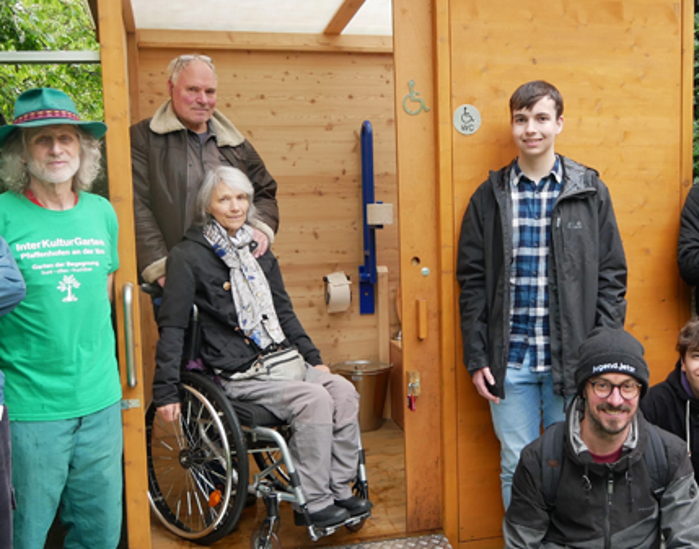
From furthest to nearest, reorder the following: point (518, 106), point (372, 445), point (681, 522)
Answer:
point (372, 445) > point (518, 106) > point (681, 522)

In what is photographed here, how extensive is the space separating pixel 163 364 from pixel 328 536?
3.52ft

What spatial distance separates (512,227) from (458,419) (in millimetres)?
877

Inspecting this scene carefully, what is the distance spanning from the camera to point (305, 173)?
541 cm

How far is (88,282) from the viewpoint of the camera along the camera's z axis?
2.78 meters

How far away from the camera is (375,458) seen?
4.75m

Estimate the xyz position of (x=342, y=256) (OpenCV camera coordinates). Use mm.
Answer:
(-40, -115, 5499)

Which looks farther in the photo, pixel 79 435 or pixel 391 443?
pixel 391 443

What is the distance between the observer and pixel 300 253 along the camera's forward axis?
5.42m

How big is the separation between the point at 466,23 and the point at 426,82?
0.29 meters

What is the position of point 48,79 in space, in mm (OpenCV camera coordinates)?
(-2715, -1757, 7679)

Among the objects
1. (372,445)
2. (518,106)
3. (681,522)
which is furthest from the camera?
(372,445)

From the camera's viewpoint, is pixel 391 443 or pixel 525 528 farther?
pixel 391 443

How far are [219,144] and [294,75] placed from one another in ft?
5.14

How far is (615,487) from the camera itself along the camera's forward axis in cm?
246

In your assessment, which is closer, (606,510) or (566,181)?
(606,510)

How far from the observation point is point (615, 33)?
3593mm

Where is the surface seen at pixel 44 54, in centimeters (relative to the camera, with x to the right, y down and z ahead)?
(-108, -78, 301)

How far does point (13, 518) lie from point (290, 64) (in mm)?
3504

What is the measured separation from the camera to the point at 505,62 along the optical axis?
349 cm

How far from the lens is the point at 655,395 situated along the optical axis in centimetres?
313

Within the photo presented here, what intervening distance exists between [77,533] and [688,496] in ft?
6.76

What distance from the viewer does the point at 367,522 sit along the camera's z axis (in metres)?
3.74
